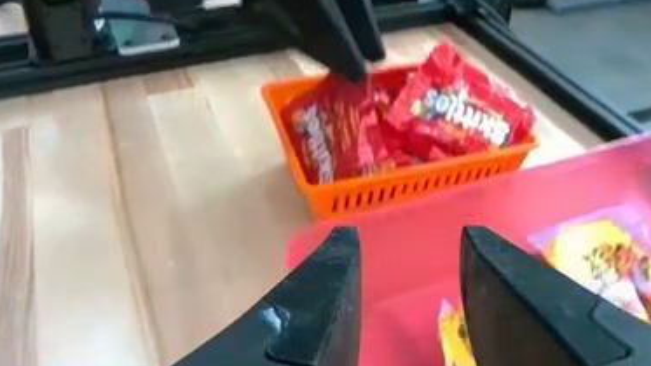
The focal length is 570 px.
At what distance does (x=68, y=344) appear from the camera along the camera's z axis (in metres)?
0.299

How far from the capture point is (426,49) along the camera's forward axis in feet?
1.758

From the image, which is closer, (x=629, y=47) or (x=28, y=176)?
(x=28, y=176)

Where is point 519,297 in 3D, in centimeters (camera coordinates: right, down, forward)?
(2.7, 1.6, 7.9)

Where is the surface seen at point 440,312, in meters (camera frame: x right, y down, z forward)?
(0.058, 0.064, 0.281)

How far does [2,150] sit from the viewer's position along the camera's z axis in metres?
0.417

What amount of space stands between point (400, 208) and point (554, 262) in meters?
0.107

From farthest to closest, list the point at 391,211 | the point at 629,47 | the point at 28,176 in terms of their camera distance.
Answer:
the point at 629,47 → the point at 28,176 → the point at 391,211

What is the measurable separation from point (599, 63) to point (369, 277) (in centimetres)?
222.5

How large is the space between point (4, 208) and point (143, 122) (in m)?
0.114

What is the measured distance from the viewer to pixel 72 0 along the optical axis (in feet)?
1.460

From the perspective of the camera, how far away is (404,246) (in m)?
0.299

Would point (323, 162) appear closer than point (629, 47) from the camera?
Yes

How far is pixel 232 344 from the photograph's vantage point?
0.065 meters

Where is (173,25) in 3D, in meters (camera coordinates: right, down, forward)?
(-0.135, -0.142, 0.513)

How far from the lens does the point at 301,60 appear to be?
1.709ft

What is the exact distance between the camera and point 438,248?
0.310m

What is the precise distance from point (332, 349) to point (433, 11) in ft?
1.791

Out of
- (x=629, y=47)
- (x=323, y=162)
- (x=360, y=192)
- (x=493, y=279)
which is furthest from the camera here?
(x=629, y=47)

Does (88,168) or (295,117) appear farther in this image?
(88,168)

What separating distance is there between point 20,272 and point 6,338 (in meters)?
0.045

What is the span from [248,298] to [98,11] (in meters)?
0.295

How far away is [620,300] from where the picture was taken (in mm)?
274
